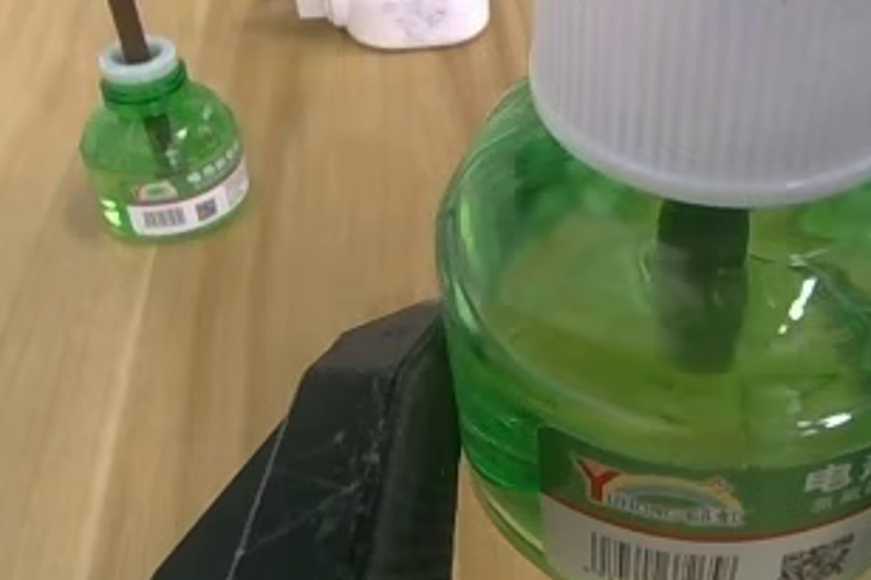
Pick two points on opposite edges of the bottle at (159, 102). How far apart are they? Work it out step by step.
Real size: about 3.2 cm
Edges: (87, 128), (202, 88)
Size in the image = sqrt((202 - 87)^2 + (128 - 88)^2) = 122 px
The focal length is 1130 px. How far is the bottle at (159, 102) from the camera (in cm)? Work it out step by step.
Depth = focal length * real size / size in the image = 1130 * 3.2 / 122 = 29.6 cm
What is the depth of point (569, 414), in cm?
7.5
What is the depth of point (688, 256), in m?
0.070
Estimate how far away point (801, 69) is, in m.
0.061
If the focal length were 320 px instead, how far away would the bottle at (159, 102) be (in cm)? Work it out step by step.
Depth = focal length * real size / size in the image = 320 * 3.2 / 122 = 8.4 cm
